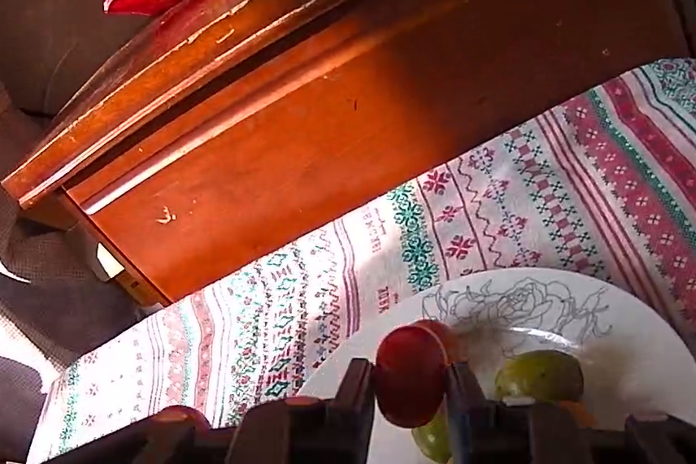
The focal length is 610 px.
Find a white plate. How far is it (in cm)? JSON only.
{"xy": [640, 369], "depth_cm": 22.4}
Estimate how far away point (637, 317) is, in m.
0.239
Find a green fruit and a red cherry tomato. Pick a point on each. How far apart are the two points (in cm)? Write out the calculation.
Green fruit: pixel (540, 373), depth: about 22.5 cm
Red cherry tomato: pixel (409, 354), depth: about 13.9 cm
Gap in the image plane: about 5.7 cm
Depth gap = 22.5 - 13.9 = 8.6 cm
Straight-line distance = sqrt(gap in the image plane^2 + depth gap^2) = sqrt(5.7^2 + 8.6^2) = 10.3 cm
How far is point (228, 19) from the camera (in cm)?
31.1
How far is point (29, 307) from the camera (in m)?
0.558
